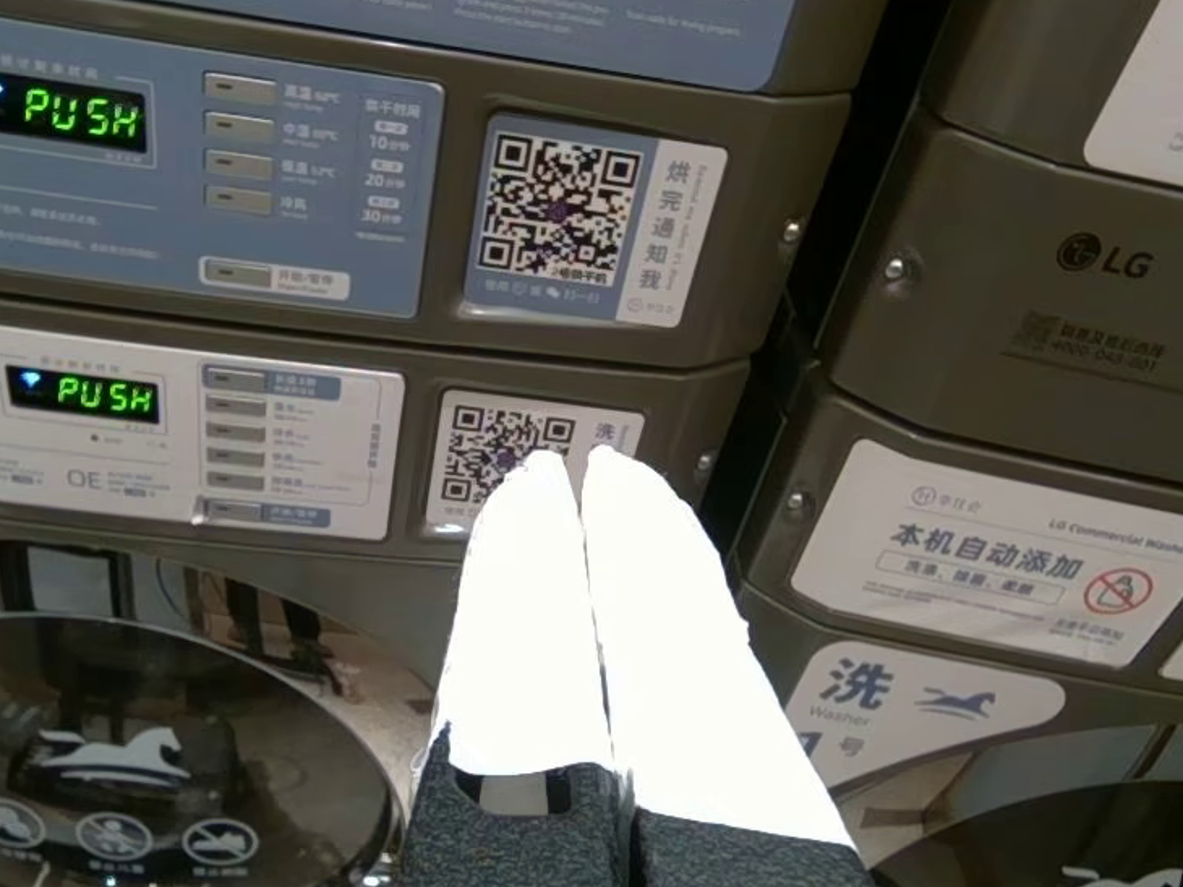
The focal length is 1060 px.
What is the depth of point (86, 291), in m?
0.46
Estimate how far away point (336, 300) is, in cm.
46.6
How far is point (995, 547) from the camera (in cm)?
54.2
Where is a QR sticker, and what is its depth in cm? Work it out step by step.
Pixel: (561, 185)
Endpoints: (486, 198), (630, 222)
Span in the image = √((630 - 486)² + (222 - 198)²) = 146 px
Real span ≈ 6.3 cm
Depth = focal length · real span / span in the image = 1060 · 6.3 / 146 = 45.7 cm
